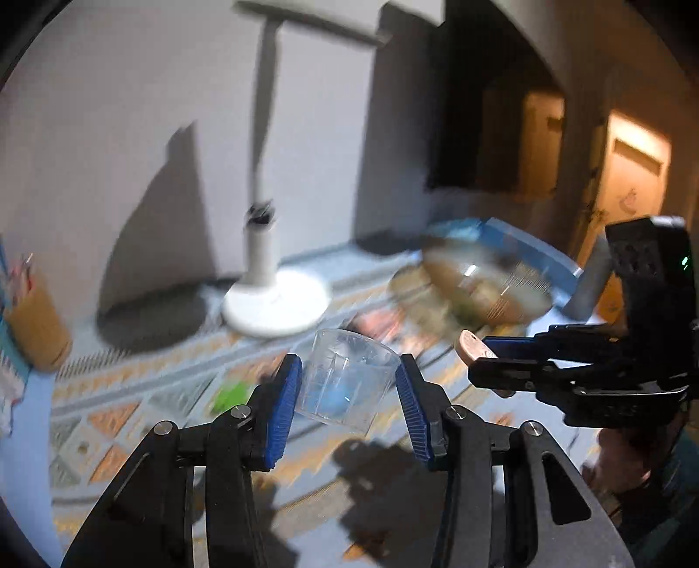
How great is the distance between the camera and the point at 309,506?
0.17 meters

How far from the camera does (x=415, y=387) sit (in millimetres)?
94

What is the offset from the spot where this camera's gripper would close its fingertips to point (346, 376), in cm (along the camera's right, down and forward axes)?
(0.0, 0.6, -0.8)

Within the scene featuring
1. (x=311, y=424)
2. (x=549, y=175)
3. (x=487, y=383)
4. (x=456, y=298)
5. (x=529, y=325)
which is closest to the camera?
(x=487, y=383)

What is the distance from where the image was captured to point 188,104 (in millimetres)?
250

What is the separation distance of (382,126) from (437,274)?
0.30 meters

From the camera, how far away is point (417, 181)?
56.3 cm

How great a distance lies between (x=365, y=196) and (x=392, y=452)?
1.468ft

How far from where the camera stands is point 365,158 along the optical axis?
1.510 ft

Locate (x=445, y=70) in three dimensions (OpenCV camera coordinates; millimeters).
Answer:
(175, -390, 329)

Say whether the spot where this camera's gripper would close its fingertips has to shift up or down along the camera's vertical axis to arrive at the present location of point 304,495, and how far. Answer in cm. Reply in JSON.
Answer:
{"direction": "down", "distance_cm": 14.0}

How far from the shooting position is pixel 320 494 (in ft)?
0.60

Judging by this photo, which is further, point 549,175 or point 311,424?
point 549,175

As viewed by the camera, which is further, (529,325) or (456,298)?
(529,325)

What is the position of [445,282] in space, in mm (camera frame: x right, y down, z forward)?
(137, -13, 353)

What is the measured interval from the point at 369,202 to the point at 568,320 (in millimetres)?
505

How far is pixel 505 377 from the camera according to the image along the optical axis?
12.3 centimetres

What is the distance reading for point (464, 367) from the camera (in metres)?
0.32

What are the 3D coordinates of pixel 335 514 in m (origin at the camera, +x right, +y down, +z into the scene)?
(-0.009, 0.186, 0.167)

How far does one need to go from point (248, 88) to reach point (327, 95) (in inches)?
5.19

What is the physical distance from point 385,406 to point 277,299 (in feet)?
0.69

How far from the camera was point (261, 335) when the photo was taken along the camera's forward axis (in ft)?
1.07

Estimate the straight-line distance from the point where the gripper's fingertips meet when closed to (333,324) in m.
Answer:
0.24

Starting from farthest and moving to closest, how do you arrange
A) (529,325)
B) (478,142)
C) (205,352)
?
1. (478,142)
2. (529,325)
3. (205,352)

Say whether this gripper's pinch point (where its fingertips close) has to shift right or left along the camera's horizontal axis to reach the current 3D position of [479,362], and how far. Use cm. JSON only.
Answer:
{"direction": "right", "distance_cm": 7.7}

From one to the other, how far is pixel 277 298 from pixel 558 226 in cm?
212.8

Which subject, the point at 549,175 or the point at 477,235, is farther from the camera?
the point at 549,175
